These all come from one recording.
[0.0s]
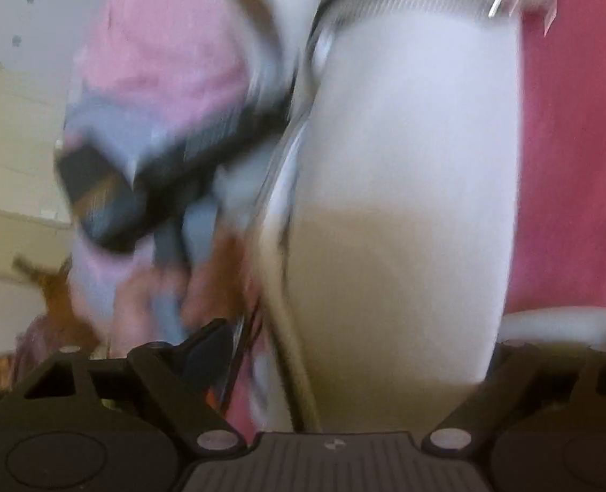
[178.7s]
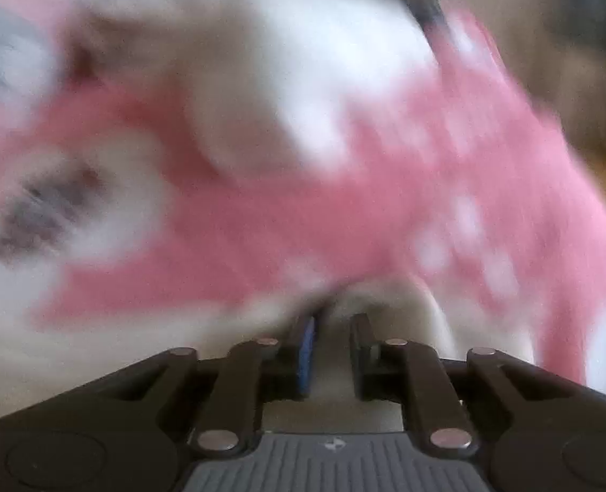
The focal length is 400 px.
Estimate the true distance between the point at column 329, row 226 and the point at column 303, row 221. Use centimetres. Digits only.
1.6

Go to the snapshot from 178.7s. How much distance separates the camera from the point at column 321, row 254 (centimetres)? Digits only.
20.9

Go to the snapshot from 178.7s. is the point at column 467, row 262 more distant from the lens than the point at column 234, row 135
Nope.

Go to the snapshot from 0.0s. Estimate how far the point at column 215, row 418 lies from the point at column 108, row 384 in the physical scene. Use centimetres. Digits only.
3.2

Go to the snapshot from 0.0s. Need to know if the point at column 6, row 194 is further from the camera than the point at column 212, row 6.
Yep.

